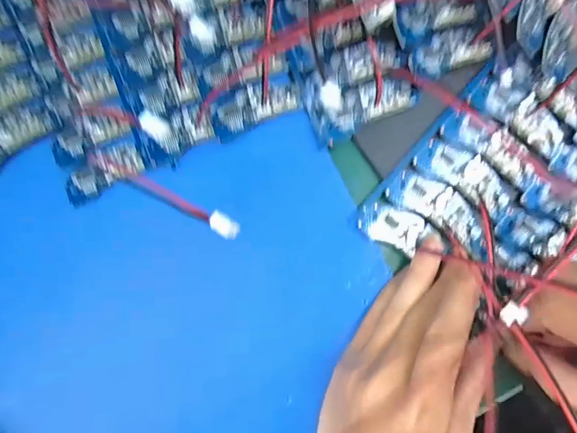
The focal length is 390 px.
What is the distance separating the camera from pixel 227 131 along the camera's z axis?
239 millimetres

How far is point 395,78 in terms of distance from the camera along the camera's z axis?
24.0 cm

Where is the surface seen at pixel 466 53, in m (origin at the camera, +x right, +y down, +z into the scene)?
(0.111, -0.101, 0.233)

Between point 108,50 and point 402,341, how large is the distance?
0.247 metres

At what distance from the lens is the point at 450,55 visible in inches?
9.15

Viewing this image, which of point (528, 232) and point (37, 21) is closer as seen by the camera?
point (528, 232)

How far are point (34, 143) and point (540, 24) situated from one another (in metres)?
0.312

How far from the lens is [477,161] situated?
8.96 inches

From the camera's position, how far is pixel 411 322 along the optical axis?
196mm

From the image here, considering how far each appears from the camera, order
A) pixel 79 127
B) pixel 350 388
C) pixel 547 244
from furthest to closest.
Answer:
pixel 79 127, pixel 547 244, pixel 350 388

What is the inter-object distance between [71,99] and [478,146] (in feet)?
0.844

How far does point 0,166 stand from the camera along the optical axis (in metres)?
0.251

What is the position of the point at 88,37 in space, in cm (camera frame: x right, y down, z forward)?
(-12.6, -11.4, 25.4)

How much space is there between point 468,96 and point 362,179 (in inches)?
3.31

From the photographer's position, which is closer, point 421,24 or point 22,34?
point 421,24

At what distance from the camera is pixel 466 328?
17.7cm

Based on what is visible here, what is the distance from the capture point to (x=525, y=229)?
0.745ft

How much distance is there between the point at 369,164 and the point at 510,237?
97 mm

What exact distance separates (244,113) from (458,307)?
0.538ft

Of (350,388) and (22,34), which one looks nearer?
(350,388)

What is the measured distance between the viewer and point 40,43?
25.8cm

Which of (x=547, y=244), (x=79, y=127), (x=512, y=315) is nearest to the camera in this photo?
(x=512, y=315)

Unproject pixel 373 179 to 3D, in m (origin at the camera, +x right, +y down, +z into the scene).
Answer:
(0.057, -0.024, 0.247)
